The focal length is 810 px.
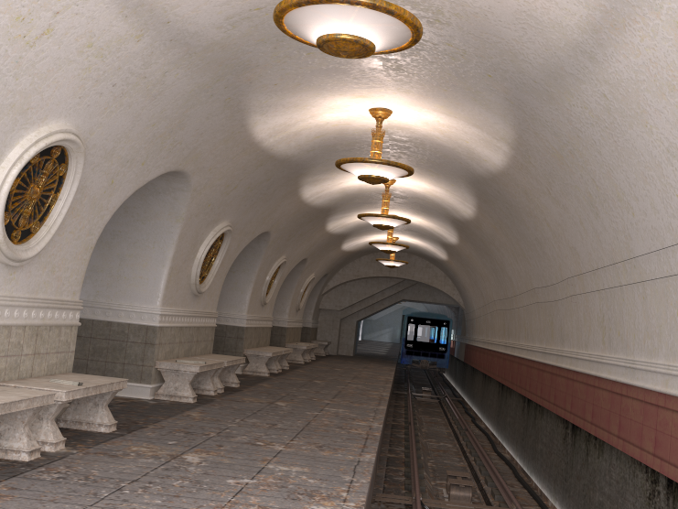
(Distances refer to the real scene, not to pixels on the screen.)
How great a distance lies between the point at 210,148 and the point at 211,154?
177 millimetres

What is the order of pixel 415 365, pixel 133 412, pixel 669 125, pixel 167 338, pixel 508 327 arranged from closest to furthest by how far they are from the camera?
pixel 669 125
pixel 133 412
pixel 167 338
pixel 508 327
pixel 415 365

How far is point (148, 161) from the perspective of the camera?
28.2 feet

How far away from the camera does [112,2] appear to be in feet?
19.1

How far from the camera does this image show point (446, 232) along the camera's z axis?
19475 mm

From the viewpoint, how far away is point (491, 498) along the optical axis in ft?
38.4

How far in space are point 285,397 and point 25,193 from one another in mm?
7063

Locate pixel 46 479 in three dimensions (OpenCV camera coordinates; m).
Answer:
(-2.02, 1.55, 5.68)

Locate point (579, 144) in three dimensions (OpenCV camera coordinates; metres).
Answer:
(2.27, -1.04, 7.60)

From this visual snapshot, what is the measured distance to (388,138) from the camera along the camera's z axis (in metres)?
11.9

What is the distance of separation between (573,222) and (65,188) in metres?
5.61

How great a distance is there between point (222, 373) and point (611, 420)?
7.27m

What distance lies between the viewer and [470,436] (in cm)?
1755

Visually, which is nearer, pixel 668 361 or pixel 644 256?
pixel 668 361

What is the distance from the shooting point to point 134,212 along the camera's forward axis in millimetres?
10775

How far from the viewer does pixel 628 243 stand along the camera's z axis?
25.2ft

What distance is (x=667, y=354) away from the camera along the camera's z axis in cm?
690

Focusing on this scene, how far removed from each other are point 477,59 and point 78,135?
11.9 feet

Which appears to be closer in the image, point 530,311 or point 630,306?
point 630,306

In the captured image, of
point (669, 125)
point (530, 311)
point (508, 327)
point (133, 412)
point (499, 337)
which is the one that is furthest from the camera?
point (499, 337)

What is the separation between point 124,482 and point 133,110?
3.39m

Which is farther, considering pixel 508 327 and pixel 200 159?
pixel 508 327

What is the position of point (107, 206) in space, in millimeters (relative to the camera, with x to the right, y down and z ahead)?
(-2342, -486, 8311)
